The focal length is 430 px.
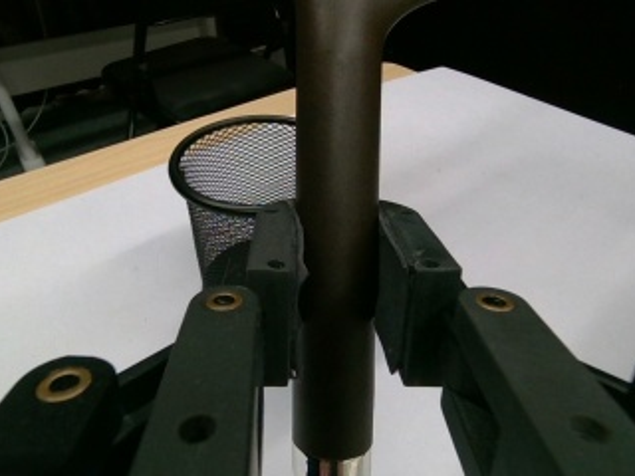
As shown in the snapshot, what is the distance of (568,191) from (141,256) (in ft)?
1.147

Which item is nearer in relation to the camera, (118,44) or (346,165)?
(346,165)

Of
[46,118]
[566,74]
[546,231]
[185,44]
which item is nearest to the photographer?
[546,231]

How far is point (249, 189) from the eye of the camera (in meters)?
0.267

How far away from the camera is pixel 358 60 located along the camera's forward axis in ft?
0.265

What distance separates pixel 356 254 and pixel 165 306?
0.207 metres

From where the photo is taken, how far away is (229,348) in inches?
2.42

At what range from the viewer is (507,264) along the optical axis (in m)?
0.304

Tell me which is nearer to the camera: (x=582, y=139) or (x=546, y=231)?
(x=546, y=231)

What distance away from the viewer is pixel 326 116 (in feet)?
0.269

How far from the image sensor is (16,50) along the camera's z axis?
4.200ft

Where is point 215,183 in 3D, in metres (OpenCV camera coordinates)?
(-0.060, -0.032, 0.253)

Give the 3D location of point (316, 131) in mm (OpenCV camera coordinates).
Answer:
(0, -20, 83)

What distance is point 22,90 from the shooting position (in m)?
1.349

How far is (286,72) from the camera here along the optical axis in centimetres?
109.8

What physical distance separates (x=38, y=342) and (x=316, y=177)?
236 mm

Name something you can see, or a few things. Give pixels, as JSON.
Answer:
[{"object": "black wire-mesh cup", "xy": [233, 179]}]
